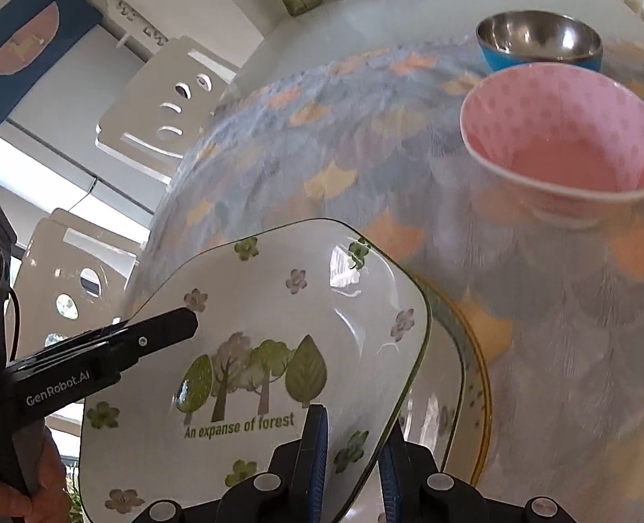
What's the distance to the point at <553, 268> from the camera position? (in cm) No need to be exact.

18 cm.

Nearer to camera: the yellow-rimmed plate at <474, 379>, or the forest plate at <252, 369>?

The yellow-rimmed plate.

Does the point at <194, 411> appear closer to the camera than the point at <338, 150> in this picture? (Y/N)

Y.

